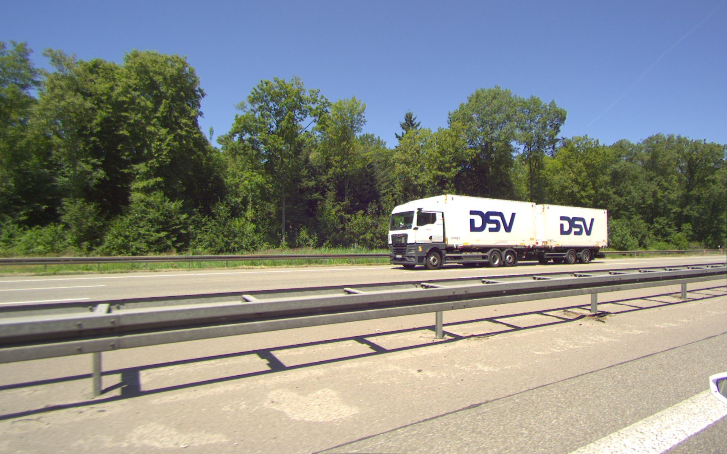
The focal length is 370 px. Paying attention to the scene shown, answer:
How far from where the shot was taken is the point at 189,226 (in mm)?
35448

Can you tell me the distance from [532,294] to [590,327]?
1.04 meters

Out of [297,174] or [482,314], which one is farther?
[297,174]

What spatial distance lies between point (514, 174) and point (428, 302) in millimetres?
77208

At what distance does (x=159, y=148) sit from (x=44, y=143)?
15.0 metres

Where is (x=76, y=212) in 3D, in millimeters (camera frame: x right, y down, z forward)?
(-24197, -1357, 31161)

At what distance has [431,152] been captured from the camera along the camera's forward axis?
56019mm

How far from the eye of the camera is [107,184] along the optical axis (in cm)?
3867

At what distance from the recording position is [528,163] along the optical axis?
218 ft

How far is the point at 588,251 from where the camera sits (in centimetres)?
2849

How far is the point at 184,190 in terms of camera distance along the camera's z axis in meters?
44.4

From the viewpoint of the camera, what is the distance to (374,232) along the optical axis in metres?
46.8

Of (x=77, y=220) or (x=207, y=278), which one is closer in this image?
(x=207, y=278)

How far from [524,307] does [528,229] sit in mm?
18488

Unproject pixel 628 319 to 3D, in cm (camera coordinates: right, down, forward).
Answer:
(464, 152, 660)

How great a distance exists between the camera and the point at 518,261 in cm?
2401

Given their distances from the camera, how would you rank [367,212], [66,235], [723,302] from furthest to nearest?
[367,212]
[66,235]
[723,302]

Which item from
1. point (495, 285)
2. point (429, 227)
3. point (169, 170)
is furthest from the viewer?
point (169, 170)

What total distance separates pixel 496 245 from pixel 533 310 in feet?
61.0

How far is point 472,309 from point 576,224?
23.9 metres

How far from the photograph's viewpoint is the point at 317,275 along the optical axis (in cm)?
1418

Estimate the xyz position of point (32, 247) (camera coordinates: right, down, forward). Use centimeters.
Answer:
(-2644, 133, 2953)

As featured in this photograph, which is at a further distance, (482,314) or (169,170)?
(169,170)
